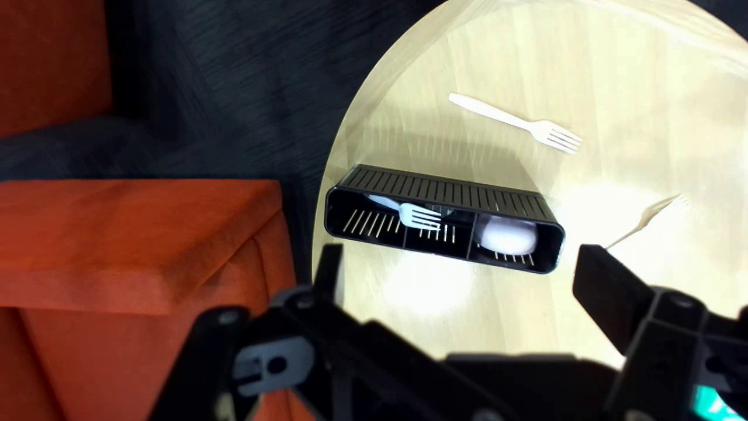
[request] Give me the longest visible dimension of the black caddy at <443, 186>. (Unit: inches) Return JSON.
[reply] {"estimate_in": 10.2}
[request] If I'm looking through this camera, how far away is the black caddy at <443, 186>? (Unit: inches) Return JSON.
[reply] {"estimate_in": 20.4}
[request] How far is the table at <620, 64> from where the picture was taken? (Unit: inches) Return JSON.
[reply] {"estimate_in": 18.5}
